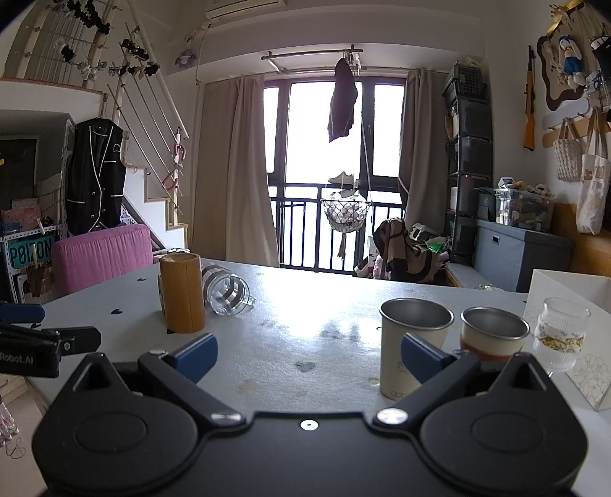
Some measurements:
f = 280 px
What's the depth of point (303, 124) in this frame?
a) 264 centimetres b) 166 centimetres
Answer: a
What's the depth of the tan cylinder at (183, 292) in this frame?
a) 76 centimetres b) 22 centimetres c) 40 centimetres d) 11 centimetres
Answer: c
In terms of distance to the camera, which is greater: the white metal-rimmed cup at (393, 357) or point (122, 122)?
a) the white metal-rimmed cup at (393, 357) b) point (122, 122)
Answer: b
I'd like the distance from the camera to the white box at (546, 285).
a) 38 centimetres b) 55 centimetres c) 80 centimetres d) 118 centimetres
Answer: a
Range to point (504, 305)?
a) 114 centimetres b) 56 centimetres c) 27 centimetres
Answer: b
